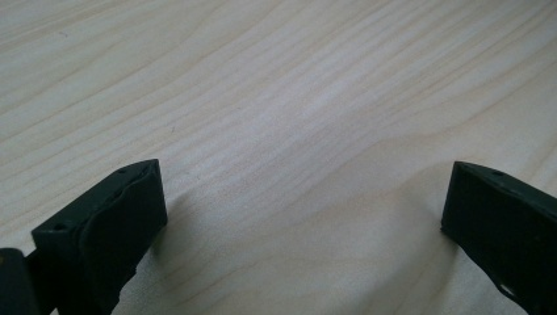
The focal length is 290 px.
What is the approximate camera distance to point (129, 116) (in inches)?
4.54

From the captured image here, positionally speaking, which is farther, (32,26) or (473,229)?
(32,26)

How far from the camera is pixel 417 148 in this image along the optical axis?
10.8 centimetres

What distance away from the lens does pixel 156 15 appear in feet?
0.461

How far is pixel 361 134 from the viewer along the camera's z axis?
0.111 meters

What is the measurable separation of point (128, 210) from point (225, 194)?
0.122ft

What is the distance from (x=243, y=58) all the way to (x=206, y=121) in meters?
0.036

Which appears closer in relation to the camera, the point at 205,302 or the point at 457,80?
the point at 205,302

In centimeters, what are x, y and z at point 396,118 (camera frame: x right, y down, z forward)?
(4.7, -1.6, 11.4)

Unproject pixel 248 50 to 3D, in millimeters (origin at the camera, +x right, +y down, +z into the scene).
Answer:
(-13, -49, 130)

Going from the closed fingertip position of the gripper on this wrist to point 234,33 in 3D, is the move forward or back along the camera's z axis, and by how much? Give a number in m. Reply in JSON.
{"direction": "forward", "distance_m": 0.021}

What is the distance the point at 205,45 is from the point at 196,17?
2.0 centimetres

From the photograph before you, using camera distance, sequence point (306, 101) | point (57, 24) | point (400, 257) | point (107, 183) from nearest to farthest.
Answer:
point (107, 183)
point (400, 257)
point (306, 101)
point (57, 24)

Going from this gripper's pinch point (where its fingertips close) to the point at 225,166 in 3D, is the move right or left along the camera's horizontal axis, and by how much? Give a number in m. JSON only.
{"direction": "left", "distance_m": 0.029}

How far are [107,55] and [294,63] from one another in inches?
3.38

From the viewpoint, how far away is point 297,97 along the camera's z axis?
0.119 metres

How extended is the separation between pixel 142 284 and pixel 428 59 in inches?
5.65

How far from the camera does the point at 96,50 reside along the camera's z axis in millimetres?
131

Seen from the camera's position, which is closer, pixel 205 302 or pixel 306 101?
pixel 205 302

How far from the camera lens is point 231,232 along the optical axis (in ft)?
0.313

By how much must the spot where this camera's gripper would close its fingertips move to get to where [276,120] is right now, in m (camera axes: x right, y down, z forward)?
(-0.010, -0.022, 0.001)

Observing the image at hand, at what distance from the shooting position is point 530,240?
0.060 m

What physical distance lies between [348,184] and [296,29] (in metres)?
0.080

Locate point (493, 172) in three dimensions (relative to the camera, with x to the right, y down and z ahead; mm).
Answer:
(56, 4, 74)

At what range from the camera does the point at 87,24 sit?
0.138 m

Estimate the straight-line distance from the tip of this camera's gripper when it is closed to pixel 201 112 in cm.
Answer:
4.8

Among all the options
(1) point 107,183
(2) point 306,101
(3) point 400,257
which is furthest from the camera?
(2) point 306,101
